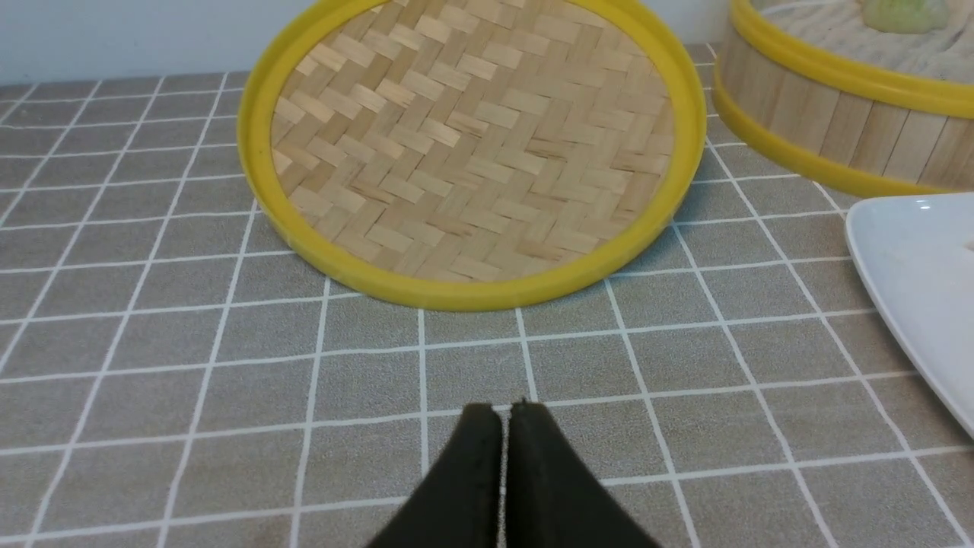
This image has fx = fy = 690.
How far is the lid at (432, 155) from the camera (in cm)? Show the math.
Real span ≈ 24.1 cm
Endpoints: (240, 155), (701, 155)
Apparent span = 701 - 240 = 461 px
Depth = focal length * real span / apparent span = 690 * 24.1 / 461 = 36.1 cm
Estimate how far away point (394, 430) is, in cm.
28.1
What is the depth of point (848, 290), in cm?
34.4
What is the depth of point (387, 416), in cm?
28.6
